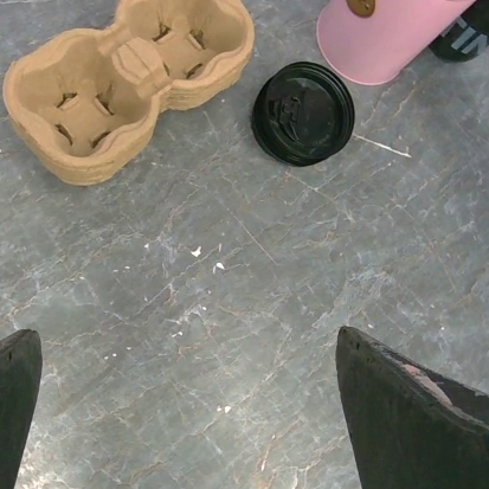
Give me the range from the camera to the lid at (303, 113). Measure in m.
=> 0.484 meters
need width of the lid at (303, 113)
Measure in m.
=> 0.102 meters
